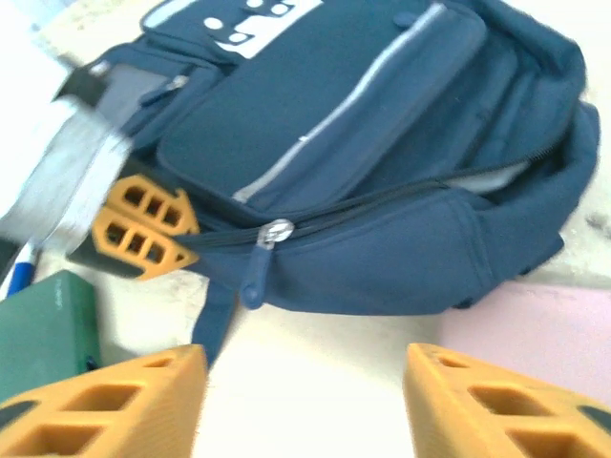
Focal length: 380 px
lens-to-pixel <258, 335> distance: 25.6cm
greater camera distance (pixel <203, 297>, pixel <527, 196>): pixel <203, 297>
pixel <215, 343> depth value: 25.5cm
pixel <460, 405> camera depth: 6.4cm
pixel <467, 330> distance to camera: 21.2cm
